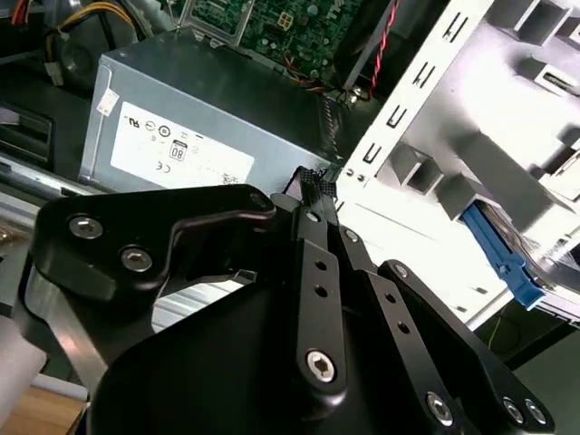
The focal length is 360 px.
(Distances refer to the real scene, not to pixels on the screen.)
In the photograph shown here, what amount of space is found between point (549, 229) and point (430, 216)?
16.9 centimetres

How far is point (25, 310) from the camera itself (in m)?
0.078

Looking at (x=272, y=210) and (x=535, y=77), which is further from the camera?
(x=535, y=77)

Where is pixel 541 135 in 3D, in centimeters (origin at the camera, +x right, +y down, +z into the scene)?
(24.5, -7.8, 34.3)

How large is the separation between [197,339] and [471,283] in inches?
18.67

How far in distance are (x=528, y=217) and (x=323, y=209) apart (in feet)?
0.602

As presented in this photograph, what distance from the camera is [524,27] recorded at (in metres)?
0.281

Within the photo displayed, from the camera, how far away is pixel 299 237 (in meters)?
0.109

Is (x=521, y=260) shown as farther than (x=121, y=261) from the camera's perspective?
Yes

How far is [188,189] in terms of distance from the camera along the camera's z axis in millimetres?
103

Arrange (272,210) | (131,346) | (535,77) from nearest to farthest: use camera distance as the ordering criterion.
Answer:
1. (131,346)
2. (272,210)
3. (535,77)

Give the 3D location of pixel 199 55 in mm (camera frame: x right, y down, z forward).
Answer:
(-63, -114, 255)

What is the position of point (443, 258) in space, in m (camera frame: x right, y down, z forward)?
(0.192, 0.053, 0.442)

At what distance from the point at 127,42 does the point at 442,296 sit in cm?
46.6

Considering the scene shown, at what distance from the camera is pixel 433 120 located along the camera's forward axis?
0.343m

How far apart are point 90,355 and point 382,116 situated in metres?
0.158

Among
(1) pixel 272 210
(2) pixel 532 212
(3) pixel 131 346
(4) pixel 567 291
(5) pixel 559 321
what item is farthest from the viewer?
(5) pixel 559 321

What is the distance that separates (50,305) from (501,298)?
53.0 centimetres

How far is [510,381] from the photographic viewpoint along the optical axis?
8.8 cm

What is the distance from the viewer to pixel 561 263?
0.306m

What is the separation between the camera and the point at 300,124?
0.232 meters

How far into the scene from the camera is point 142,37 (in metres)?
0.289

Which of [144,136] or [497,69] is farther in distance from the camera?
[497,69]
